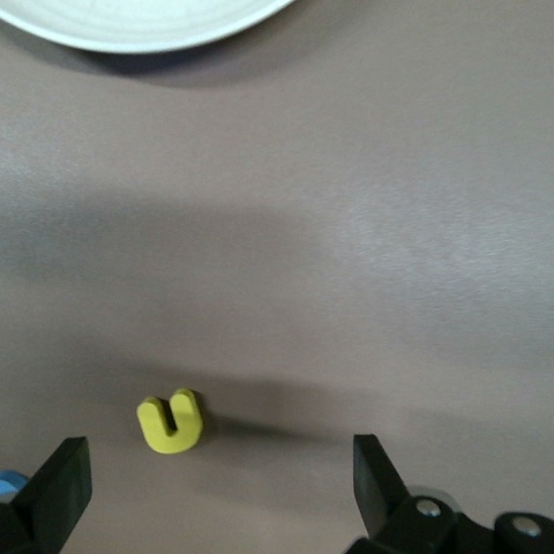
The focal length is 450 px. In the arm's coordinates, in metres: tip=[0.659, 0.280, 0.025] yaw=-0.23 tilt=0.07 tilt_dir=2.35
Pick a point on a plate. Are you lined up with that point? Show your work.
Plate: pixel (102, 25)
Spot straight below the gripper: (230, 412)
Error right in the picture ~ -0.045 m
Error up in the picture ~ 0.156 m
Picture right, in the arm's axes = (cos(yaw), sin(yaw)) = (cos(-0.23), sin(-0.23)) = (0.974, -0.228)
Picture up, in the arm's axes = (-sin(yaw), cos(yaw)) = (0.228, 0.974)
Move = error right * picture right + error up * picture up = -0.045 * (0.974, -0.228) + 0.156 * (0.228, 0.974) = (-0.008, 0.162) m
Target = tip + move = (0.659, 0.280) + (-0.008, 0.162) = (0.651, 0.442) m
Length of the move = sqrt((-0.008)**2 + 0.162**2) = 0.162 m
Lined up (within 0.02 m)? 0.162 >= 0.02, so no
